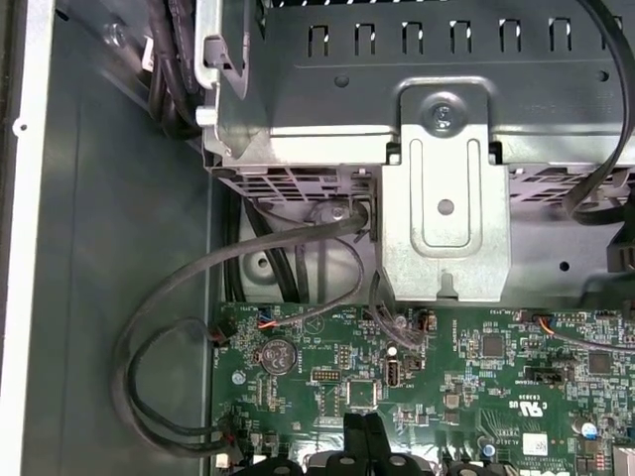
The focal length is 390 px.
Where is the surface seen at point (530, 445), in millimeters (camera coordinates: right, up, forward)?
(119, -114, 217)

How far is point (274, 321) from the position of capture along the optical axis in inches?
8.41

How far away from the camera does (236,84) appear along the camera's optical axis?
11.2 cm

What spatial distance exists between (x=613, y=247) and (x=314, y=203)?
0.508 ft

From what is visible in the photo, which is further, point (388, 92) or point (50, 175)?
point (388, 92)

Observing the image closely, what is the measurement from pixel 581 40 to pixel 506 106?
0.039 metres

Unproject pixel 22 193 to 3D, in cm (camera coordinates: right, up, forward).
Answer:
(-7.0, 1.2, 9.2)

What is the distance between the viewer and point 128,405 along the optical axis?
0.134 metres

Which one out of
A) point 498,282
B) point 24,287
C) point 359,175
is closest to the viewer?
point 24,287

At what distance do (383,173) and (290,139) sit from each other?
4.0 cm

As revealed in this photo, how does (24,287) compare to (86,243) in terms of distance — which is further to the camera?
(86,243)

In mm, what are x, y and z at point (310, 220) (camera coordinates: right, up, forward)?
(-5, 14, 247)

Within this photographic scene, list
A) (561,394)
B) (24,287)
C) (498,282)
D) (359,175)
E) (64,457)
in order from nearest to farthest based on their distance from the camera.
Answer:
(24,287) < (64,457) < (498,282) < (359,175) < (561,394)

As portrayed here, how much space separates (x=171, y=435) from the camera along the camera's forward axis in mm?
166

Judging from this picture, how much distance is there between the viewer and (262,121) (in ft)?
0.479

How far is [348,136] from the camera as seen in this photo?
15.6cm

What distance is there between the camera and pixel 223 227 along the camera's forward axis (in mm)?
250

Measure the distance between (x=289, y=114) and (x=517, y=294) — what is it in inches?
6.89

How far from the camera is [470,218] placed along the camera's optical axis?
14.8cm

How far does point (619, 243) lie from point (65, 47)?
8.94 inches

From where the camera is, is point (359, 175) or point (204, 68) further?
point (359, 175)

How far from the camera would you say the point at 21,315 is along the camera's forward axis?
91 millimetres

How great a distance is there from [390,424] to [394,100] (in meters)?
0.175
